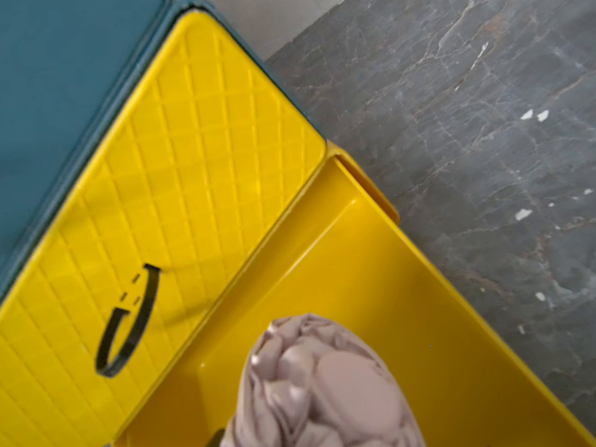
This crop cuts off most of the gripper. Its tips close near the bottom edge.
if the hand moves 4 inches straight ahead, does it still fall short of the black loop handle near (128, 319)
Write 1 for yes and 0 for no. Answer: 0
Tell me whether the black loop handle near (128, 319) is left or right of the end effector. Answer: left
